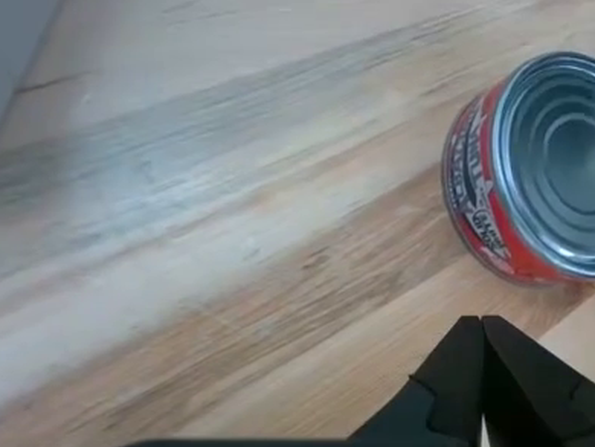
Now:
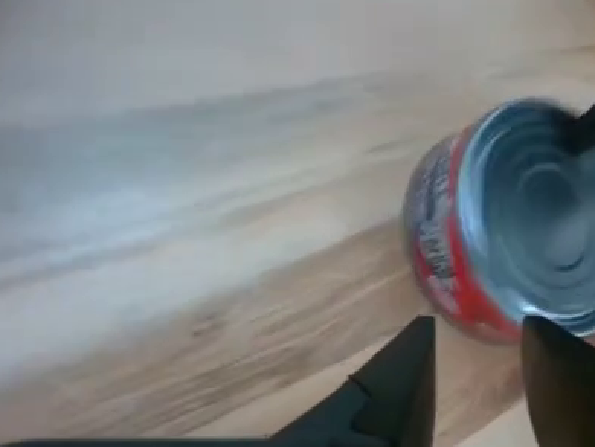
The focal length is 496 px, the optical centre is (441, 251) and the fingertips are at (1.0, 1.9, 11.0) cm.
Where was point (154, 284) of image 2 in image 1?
[267, 230]
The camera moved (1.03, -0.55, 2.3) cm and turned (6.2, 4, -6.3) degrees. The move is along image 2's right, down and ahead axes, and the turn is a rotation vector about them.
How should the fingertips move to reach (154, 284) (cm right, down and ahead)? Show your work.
Same point in image 1: (267, 230)
Lens distortion: small
With the camera's turn undone = (267, 230) rotated by (-6.2, -4, 6.3) degrees = (228, 262)
Disparity in x = 228 - 154 = 74 px
Pixels from centre = 228 - 441 = -213 px
Depth = (focal length · move right - pixels from centre · move ahead) / disparity = (496 · 1.03 - (-213) · 2.3) / 74 = (510.88 - (-489.9)) / 74 = 1000.78 / 74 = 13.5 cm
Right of the camera = (x - centre x) · depth / focal length = (154 - 441) · 13.5 / 496 = -7.8 cm
Down from the camera = (y - centre y) · depth / focal length = (284 - 251) · 13.5 / 496 = 0.9 cm
Offset = (right, down, depth) - fingertips = (-7.8, 0.9, 13.5) - (1.0, 1.9, 11.0) = (-8.8, -1.0, 2.5) cm
Is that point where the fingertips would close? no
